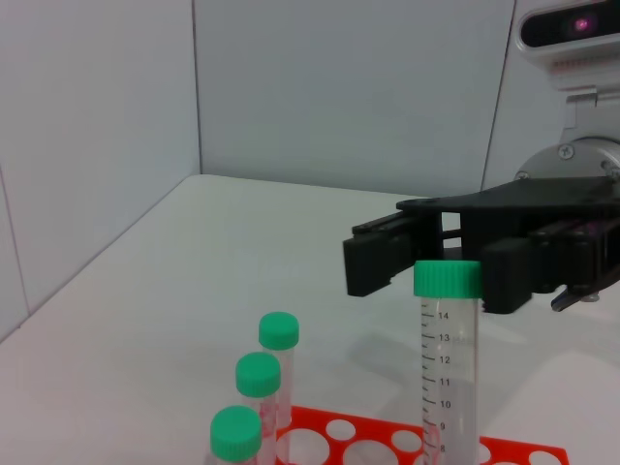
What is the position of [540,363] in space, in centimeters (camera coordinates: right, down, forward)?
(18.8, 10.3, 47.4)

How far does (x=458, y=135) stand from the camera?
0.752 m

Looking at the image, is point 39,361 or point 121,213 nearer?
point 39,361

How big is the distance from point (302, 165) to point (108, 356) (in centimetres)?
41.8

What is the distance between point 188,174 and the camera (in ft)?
2.576

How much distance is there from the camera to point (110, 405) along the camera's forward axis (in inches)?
16.01

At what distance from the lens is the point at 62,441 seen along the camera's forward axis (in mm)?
376

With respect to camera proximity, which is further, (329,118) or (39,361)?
(329,118)

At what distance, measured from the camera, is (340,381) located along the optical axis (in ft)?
1.448

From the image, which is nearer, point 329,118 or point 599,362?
point 599,362

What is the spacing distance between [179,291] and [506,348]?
0.287 meters

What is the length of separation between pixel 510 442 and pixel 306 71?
530 millimetres

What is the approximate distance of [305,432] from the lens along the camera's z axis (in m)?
0.325

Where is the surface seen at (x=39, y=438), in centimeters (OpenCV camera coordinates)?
(-16.7, 12.9, 37.7)

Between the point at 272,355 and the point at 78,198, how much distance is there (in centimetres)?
31.7

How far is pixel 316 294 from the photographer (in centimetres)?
54.7

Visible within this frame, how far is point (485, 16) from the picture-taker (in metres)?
0.689

